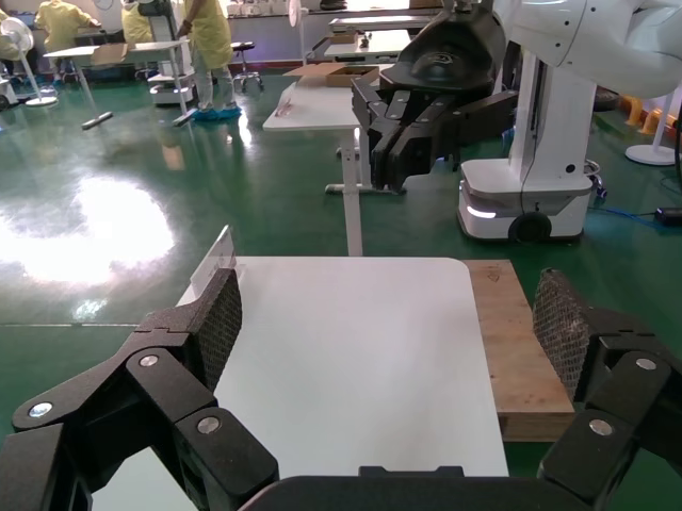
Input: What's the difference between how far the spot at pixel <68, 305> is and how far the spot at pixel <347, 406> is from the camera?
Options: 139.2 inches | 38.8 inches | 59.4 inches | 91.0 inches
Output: 59.4 inches
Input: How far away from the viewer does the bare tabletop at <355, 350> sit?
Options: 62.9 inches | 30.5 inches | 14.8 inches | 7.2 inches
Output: 30.5 inches
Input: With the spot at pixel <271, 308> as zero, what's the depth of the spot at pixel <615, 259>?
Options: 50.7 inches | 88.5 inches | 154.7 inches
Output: 50.7 inches
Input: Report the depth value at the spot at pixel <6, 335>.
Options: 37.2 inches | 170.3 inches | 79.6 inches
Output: 79.6 inches
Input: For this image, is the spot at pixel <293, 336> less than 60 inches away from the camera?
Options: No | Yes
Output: Yes
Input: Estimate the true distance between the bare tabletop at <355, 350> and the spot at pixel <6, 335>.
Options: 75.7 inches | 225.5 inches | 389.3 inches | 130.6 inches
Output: 75.7 inches
